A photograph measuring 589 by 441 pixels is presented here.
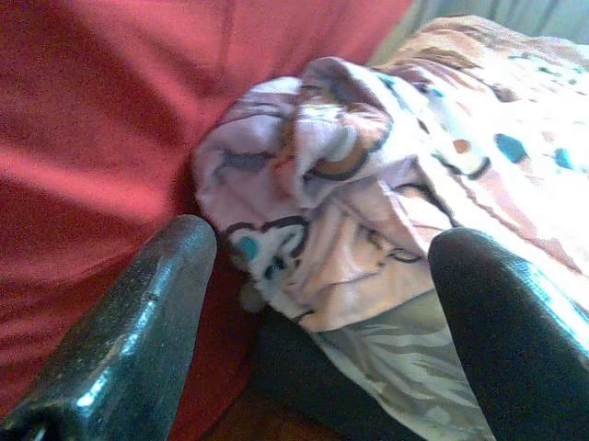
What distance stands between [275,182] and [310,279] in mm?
110

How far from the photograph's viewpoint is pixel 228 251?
1.354 ft

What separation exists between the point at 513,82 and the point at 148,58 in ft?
3.10

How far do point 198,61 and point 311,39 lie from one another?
0.26 metres

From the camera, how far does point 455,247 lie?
0.09 meters

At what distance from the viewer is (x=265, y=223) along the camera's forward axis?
39.2cm

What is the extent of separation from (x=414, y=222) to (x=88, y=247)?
1.019ft

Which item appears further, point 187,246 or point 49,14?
point 49,14

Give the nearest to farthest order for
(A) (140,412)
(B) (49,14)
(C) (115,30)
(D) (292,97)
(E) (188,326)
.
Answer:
(A) (140,412) → (E) (188,326) → (B) (49,14) → (C) (115,30) → (D) (292,97)

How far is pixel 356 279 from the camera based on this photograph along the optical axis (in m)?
0.38

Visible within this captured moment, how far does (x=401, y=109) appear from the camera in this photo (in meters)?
0.45

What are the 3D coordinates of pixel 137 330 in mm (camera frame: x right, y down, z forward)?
(-26, 18, 60)

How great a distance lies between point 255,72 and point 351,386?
0.42 m

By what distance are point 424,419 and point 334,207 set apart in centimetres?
29.8

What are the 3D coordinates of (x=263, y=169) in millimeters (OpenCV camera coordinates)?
(-36, -55, 404)

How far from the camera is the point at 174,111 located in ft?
0.94

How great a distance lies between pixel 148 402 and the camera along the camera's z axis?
63 mm

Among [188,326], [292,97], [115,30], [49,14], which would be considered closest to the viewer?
[188,326]

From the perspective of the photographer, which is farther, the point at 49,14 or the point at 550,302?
the point at 49,14

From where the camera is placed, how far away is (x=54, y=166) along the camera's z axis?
212mm

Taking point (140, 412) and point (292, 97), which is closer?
point (140, 412)

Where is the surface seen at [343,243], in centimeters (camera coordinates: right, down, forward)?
(4.9, 2.5, 38.9)

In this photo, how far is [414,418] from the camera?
1.542 ft
